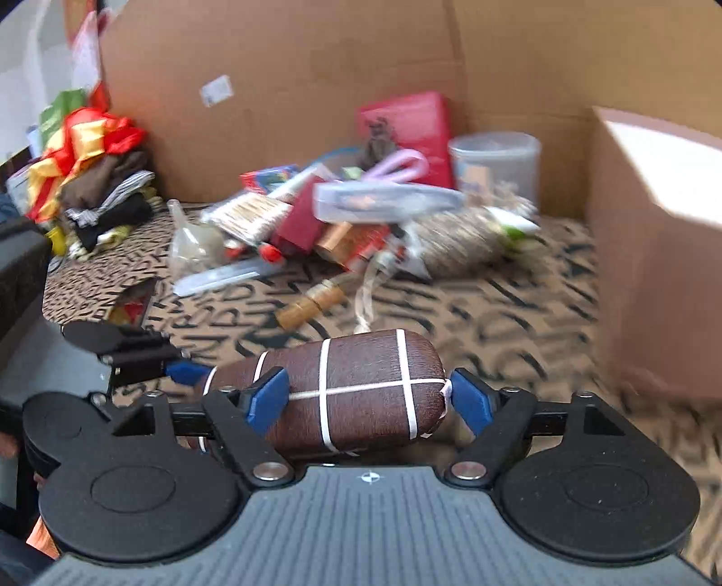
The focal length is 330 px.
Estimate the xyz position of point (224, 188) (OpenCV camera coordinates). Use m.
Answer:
(-0.287, -0.202, 0.597)

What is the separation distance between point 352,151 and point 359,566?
1.515 ft

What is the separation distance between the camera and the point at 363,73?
0.358 m

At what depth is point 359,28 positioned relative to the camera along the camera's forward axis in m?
0.318

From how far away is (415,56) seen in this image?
32.1 cm

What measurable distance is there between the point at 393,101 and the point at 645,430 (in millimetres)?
377

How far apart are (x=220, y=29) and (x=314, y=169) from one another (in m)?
0.329

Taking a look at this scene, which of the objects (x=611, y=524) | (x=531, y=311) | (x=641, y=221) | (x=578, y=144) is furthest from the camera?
(x=578, y=144)

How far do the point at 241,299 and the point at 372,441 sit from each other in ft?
0.792

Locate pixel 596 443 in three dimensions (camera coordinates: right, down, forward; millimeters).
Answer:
(48, 32, 55)

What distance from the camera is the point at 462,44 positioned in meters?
0.289

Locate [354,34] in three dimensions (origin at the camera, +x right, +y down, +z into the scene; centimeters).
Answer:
(-2.1, -31.6, 32.6)

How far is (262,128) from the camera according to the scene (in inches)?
18.57

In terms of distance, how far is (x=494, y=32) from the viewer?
262 mm

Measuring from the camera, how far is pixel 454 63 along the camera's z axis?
30.9 cm

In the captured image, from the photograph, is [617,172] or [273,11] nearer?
[617,172]

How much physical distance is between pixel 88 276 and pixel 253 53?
51.2 cm

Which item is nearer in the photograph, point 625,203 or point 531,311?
point 625,203

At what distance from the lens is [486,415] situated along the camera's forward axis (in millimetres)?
97

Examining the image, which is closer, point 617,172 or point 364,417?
point 364,417

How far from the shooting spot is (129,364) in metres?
0.158

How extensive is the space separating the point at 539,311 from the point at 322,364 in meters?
0.167

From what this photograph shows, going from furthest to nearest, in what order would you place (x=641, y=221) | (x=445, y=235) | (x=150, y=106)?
(x=150, y=106) > (x=445, y=235) > (x=641, y=221)
